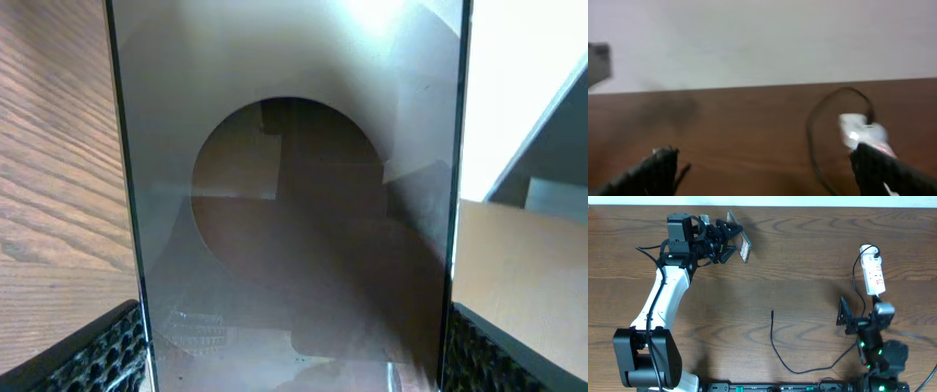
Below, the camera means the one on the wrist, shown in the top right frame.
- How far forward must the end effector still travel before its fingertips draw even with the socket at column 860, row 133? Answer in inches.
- About 7.8 in.
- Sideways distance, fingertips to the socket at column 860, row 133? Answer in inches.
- Right: 7.2 in.
